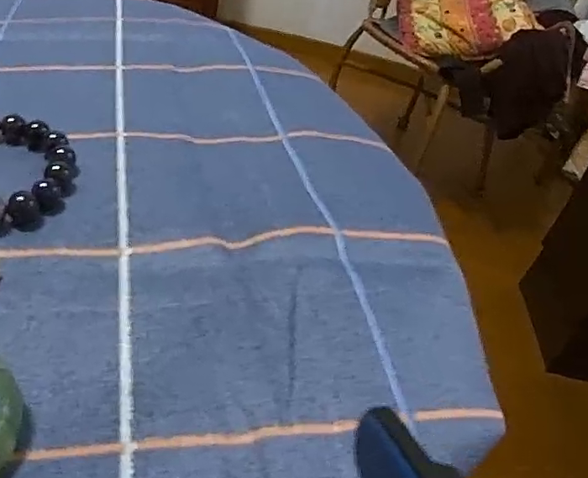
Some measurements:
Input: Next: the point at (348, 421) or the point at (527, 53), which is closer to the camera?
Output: The point at (348, 421)
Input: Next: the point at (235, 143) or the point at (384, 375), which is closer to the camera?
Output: The point at (384, 375)
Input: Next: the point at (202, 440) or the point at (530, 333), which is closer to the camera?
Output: The point at (202, 440)
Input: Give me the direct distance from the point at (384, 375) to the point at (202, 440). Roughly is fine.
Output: 69 mm
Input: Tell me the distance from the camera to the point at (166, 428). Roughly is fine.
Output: 140 mm
